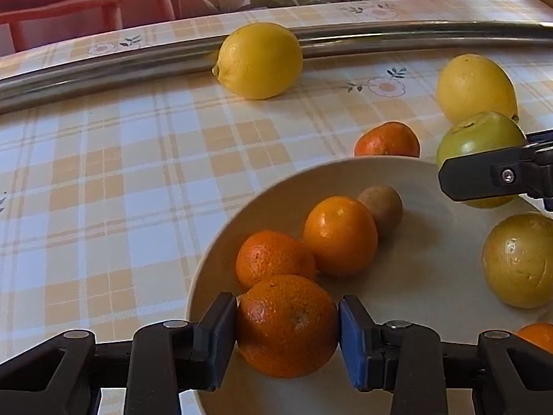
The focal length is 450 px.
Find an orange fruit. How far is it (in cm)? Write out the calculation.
Position in the image: (287, 323)
Edge pixels: (287, 275), (287, 377)
Span in the image = 377 - 275 = 102 px
Real span ~ 3.3 cm
Depth = focal length * real span / span in the image = 450 * 3.3 / 102 = 14.6 cm
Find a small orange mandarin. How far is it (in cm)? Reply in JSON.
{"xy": [550, 337], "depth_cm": 16.1}
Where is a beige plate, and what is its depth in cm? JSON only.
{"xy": [425, 277], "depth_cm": 21.8}
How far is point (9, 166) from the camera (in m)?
0.28
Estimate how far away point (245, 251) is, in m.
0.19
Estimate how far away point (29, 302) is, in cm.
20.3
